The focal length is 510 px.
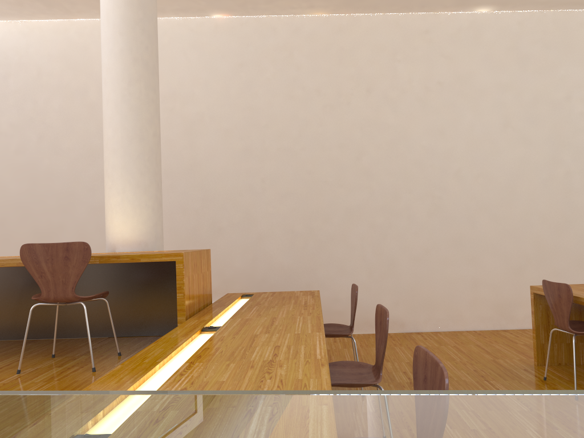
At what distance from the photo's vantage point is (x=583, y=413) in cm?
83

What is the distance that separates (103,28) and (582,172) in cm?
482

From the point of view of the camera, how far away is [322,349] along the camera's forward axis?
6.47 ft

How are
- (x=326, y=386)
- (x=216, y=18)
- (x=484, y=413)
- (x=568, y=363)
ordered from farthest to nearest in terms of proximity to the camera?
(x=216, y=18)
(x=568, y=363)
(x=326, y=386)
(x=484, y=413)

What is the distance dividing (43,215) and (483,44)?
16.7 feet

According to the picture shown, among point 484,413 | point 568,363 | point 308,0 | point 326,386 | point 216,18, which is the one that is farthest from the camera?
point 216,18

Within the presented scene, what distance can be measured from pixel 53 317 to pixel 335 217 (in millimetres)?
2895

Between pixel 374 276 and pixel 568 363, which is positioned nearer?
pixel 568 363

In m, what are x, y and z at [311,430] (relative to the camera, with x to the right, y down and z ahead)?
(0.03, 0.37, 0.88)

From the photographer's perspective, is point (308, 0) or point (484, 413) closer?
point (484, 413)

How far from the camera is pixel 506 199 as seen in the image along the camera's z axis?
5.34 meters

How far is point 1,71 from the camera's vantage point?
561 cm

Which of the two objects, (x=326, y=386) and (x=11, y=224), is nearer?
(x=326, y=386)

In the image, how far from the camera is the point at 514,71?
212 inches

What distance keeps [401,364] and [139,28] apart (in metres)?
3.30

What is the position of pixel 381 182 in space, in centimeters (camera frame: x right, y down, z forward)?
(96, -39, 540)

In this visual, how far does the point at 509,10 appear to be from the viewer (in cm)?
539

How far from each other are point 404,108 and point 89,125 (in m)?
3.43

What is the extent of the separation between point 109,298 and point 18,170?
2.78 m

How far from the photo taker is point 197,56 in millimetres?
5527

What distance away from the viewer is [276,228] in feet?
17.8

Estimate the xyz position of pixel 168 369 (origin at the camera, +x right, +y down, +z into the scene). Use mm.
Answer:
(-447, 546, 1832)

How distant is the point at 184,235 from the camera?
547 cm
